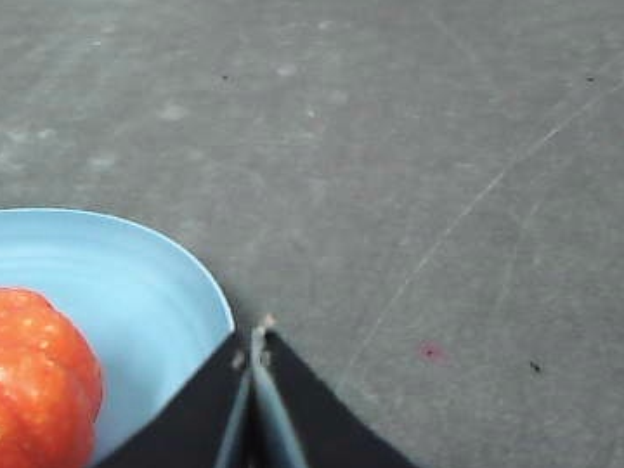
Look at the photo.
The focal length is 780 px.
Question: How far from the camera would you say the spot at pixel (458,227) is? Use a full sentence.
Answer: Looking through the camera, the spot at pixel (458,227) is about 361 millimeters away.

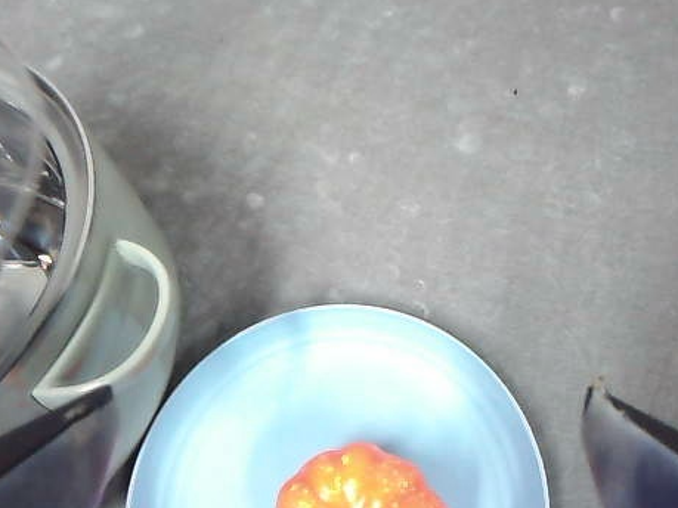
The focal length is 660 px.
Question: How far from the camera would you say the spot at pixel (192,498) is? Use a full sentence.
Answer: Looking through the camera, the spot at pixel (192,498) is about 334 millimeters away.

